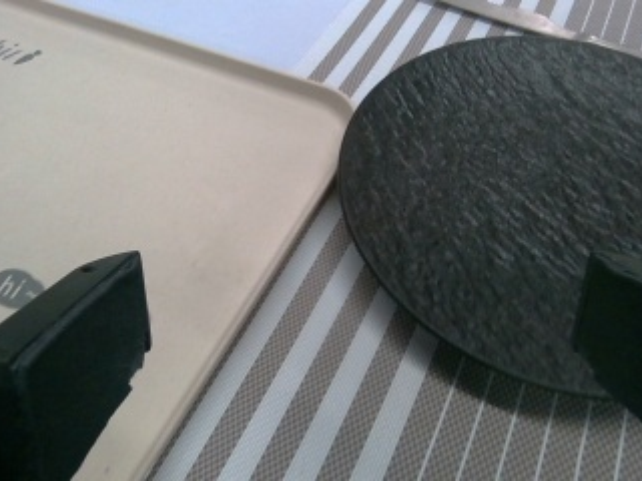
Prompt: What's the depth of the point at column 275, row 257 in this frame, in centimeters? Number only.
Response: 21.1

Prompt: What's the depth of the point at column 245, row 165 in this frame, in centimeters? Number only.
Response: 25.0

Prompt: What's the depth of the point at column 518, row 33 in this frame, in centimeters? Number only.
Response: 29.9

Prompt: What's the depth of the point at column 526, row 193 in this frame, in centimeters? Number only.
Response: 21.8

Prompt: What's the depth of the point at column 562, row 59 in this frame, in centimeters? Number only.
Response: 25.4

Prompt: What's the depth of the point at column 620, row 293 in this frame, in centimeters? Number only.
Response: 8.0

